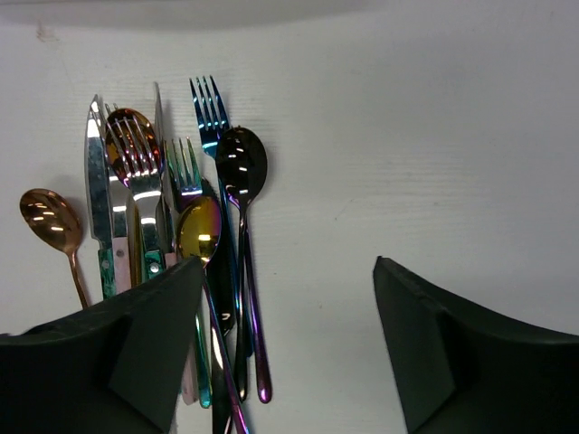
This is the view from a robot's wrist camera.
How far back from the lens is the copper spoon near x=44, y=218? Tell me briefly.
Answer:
Depth: 0.261m.
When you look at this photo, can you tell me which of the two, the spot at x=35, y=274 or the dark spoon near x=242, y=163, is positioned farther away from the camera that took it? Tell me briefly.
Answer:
The spot at x=35, y=274, I'd say.
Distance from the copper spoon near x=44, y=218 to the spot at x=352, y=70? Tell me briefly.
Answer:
0.255m or so.
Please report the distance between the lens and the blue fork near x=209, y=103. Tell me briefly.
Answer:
0.272m.
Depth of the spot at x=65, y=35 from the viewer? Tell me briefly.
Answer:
Around 0.281m.
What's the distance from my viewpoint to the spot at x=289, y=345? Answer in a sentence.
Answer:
Its depth is about 0.276m.
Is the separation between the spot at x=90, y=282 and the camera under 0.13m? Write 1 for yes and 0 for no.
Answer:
0
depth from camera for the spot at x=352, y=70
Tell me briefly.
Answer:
0.267m or so.
